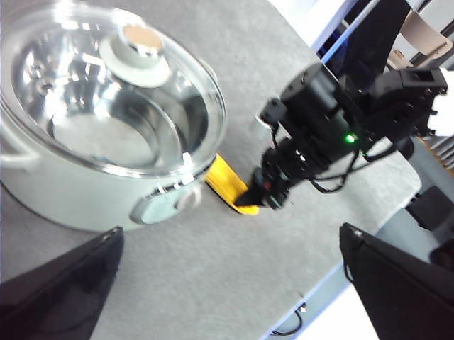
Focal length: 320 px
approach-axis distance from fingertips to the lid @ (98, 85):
32 cm
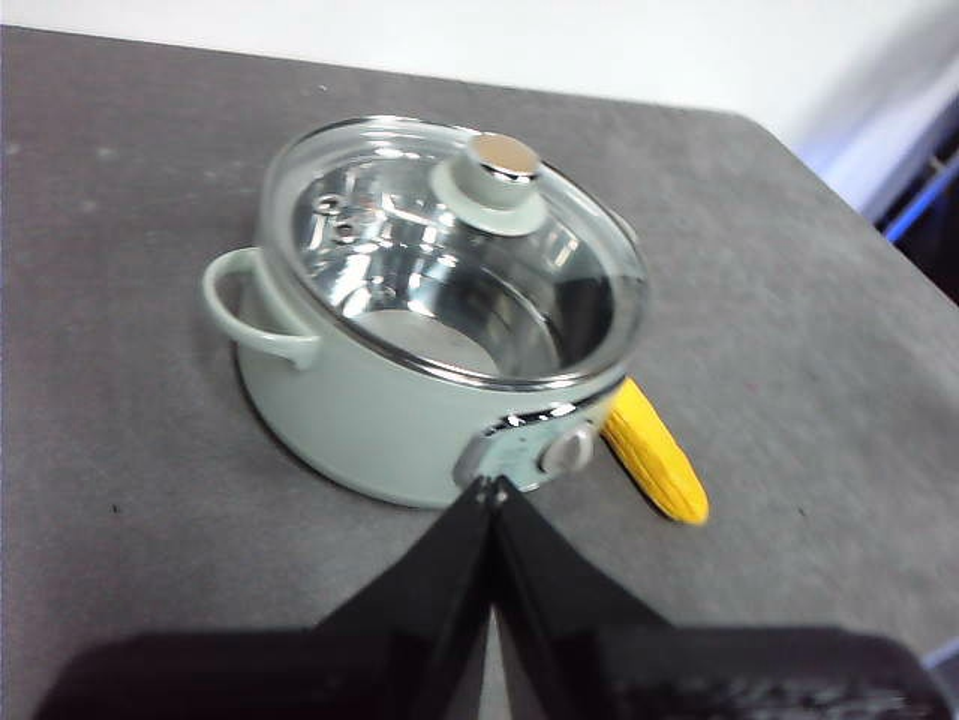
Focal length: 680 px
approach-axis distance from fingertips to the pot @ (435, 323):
39 cm
